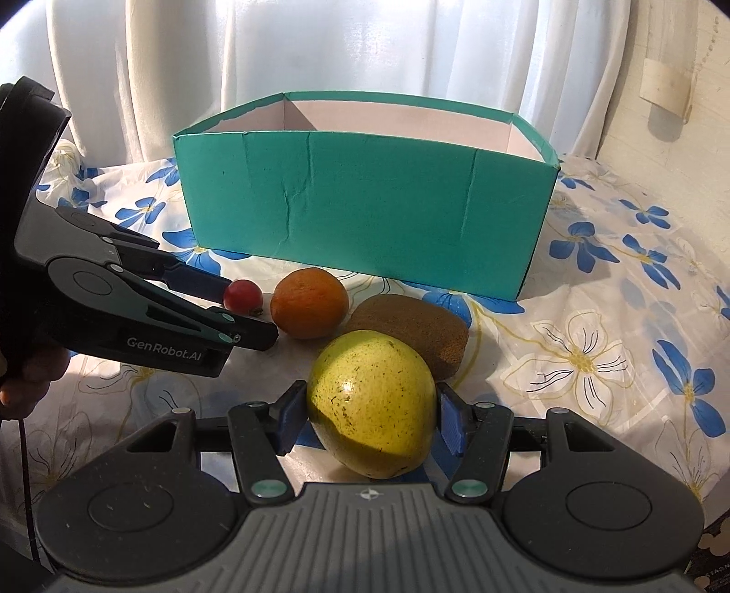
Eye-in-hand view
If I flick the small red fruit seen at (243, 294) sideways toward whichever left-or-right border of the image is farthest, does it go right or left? right
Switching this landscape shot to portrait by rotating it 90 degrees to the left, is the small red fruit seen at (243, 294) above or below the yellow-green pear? below
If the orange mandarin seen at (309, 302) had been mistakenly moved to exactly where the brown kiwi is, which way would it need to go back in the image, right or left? left
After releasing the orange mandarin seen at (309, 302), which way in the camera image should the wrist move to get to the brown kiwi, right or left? right
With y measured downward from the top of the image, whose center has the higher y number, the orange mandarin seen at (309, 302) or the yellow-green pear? the yellow-green pear
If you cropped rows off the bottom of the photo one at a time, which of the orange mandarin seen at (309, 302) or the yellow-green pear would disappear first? the yellow-green pear
